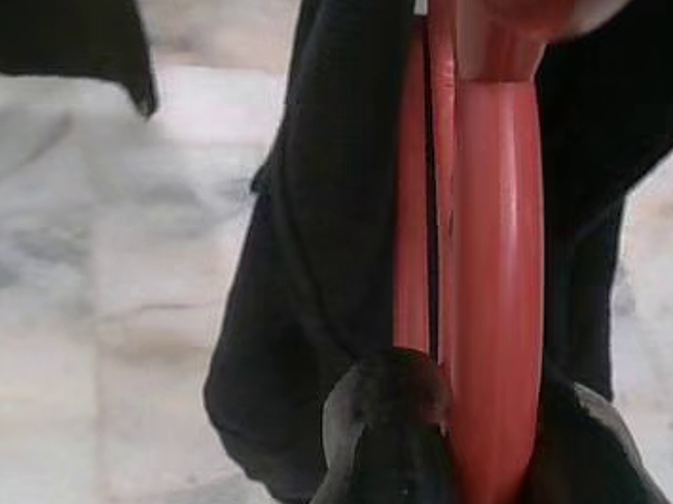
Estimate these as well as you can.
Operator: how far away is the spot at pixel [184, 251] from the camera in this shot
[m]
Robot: 0.904 m
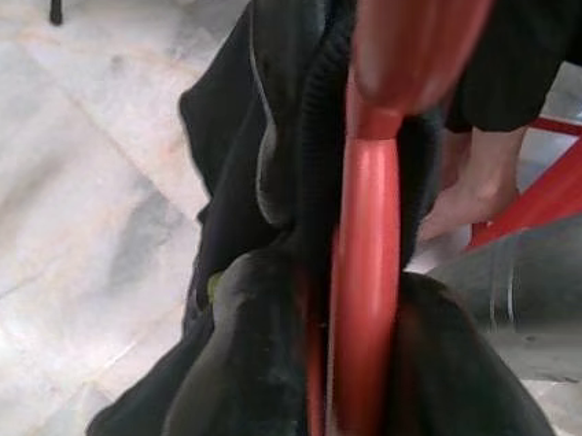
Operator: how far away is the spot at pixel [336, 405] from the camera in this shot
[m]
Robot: 0.076 m
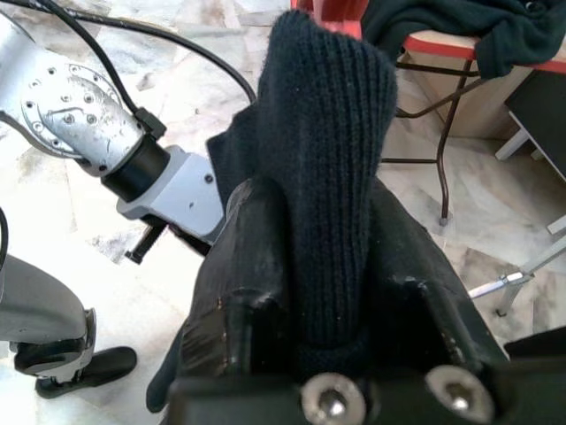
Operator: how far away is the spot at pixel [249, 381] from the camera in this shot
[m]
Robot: 0.060 m
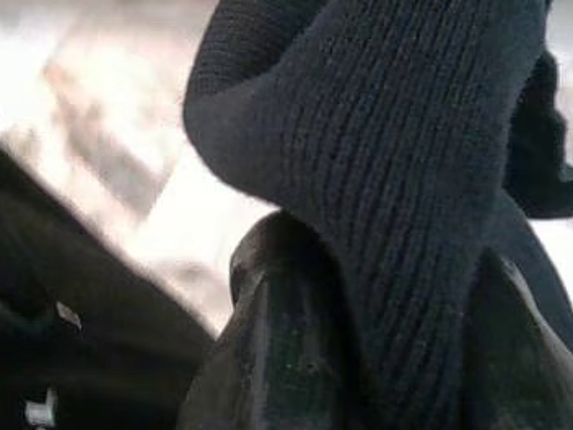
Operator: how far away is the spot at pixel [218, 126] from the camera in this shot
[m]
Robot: 0.086 m
